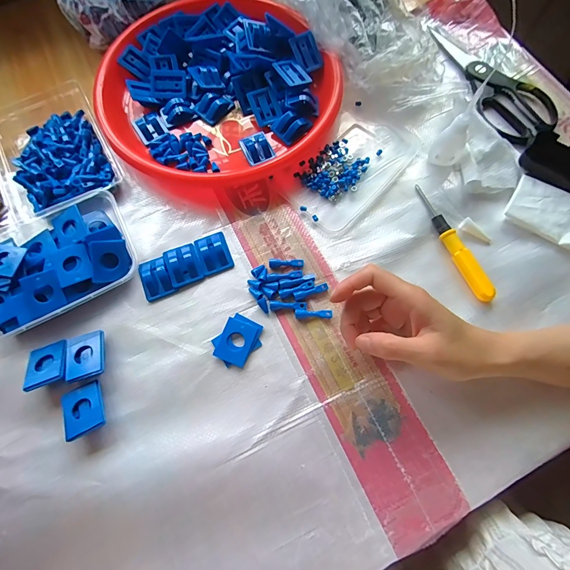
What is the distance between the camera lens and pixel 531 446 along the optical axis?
317 mm

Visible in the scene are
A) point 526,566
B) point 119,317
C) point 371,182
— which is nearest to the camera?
point 526,566

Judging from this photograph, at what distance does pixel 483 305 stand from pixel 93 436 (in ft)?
1.309

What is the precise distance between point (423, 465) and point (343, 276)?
186mm

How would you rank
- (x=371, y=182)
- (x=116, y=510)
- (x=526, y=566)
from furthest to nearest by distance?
(x=371, y=182) → (x=116, y=510) → (x=526, y=566)

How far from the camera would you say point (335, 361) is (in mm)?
338

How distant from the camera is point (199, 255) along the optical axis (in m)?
0.362

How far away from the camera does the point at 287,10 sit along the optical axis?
435mm

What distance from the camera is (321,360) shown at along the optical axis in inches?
13.35

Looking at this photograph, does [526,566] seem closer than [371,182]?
Yes

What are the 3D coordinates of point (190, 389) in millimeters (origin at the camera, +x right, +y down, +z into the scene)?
(-91, 99, 335)

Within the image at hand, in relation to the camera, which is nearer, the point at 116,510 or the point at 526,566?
the point at 526,566

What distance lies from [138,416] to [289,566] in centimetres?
17.9

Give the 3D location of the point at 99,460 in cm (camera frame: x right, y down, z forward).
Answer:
(-16.6, 15.7, 31.9)

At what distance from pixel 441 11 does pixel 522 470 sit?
590 millimetres

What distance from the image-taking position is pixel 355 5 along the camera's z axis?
41.9 centimetres

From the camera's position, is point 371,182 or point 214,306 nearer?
point 214,306

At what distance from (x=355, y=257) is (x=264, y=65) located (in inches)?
10.42

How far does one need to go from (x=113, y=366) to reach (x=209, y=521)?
16.3cm

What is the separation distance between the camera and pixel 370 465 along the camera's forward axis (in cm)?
31.2

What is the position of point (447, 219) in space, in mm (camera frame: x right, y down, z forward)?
(186, -75, 384)

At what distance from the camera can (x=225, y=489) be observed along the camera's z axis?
0.307 m

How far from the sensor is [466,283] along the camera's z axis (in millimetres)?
359
